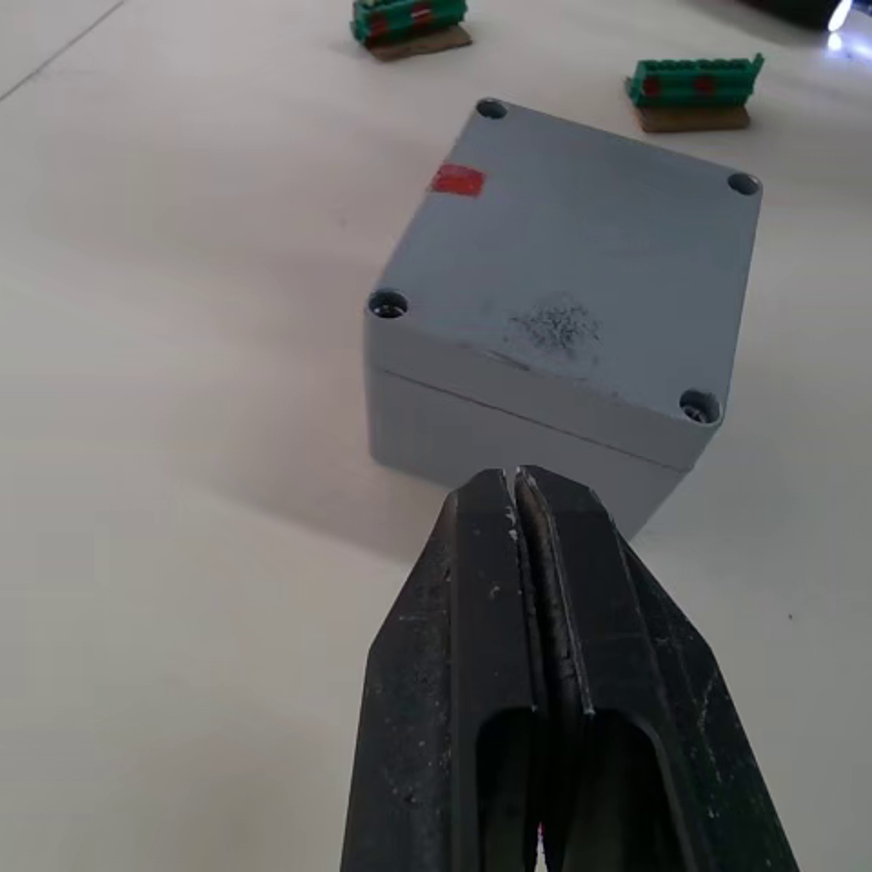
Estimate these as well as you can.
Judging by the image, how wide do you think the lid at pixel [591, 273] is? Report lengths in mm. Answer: 69 mm
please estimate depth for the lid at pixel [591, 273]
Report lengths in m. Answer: 0.14 m
